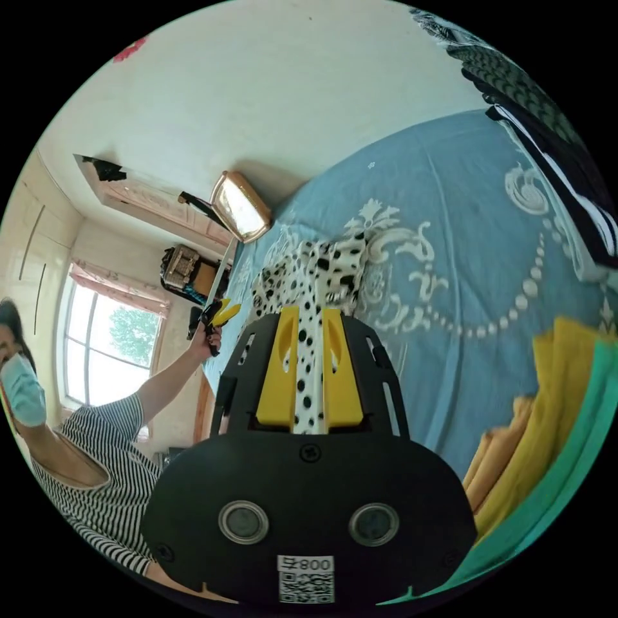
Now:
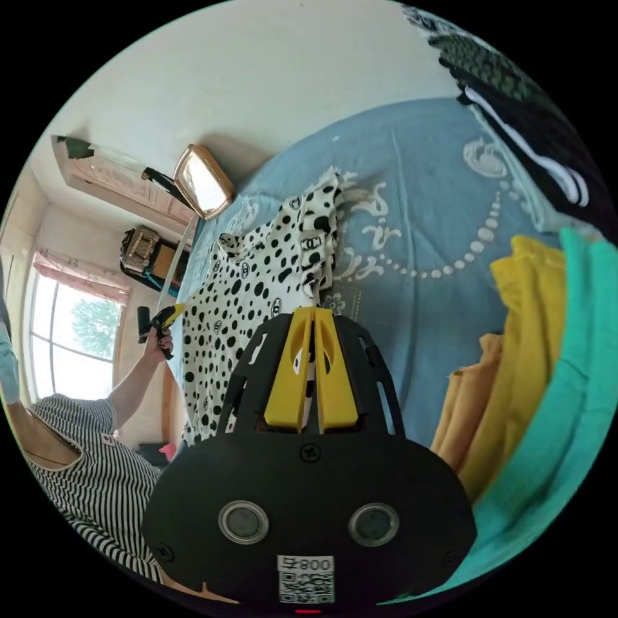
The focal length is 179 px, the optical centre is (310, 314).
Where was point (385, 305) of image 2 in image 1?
[430, 361]
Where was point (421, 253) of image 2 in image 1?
[467, 307]
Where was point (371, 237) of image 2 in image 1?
[417, 286]
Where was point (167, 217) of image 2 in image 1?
[207, 238]
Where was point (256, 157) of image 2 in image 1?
[292, 182]
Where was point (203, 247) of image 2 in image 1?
[243, 271]
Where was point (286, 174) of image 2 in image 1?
[324, 203]
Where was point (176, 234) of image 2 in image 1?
[217, 254]
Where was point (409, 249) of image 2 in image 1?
[456, 302]
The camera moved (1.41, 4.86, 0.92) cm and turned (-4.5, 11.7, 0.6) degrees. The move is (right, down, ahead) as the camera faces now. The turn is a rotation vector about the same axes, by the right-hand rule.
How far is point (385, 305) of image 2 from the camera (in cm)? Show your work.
Same point in image 1: (430, 361)
Lens distortion: too large to triangulate
Depth: about 19.5 cm
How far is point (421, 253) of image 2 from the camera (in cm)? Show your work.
Same point in image 1: (467, 307)
Lens distortion: too large to triangulate
Depth: about 17.9 cm
